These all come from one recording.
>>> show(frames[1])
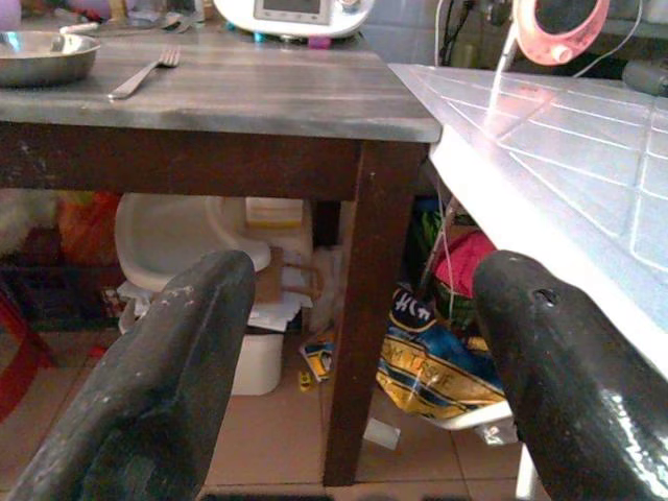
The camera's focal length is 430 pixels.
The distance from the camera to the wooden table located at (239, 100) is 385 millimeters.
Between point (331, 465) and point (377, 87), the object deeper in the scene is point (331, 465).
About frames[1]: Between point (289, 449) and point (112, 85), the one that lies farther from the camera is point (289, 449).
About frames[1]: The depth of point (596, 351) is 64 millimeters.
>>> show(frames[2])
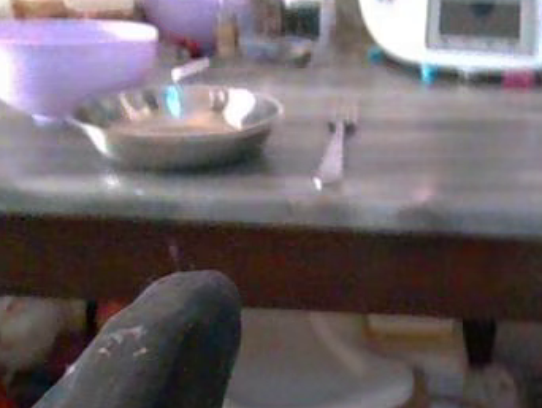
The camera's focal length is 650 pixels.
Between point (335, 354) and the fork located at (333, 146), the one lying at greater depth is point (335, 354).
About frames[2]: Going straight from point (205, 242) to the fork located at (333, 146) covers 113 millimeters.
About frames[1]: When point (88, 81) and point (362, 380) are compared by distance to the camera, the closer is point (88, 81).
